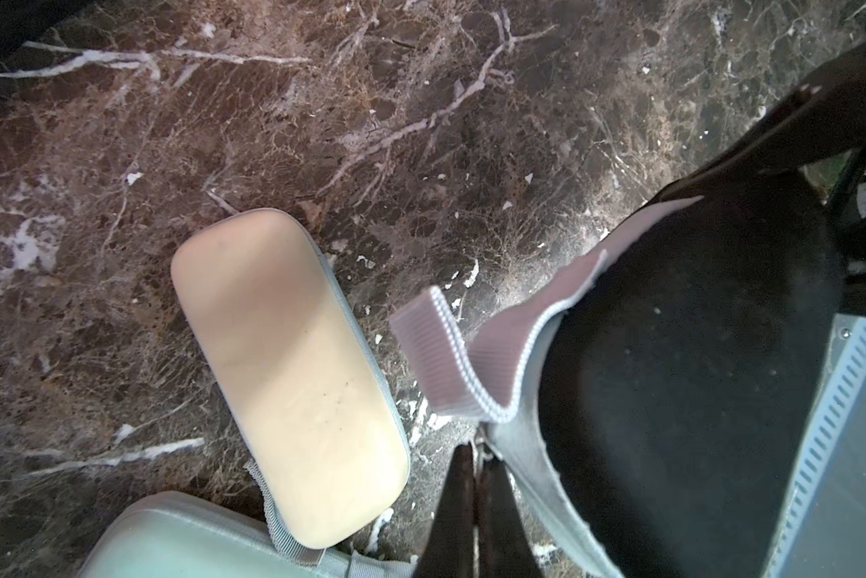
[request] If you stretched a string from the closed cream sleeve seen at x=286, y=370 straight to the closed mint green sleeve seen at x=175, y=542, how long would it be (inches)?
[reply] 3.7
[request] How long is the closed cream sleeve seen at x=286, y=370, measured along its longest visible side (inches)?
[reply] 6.8
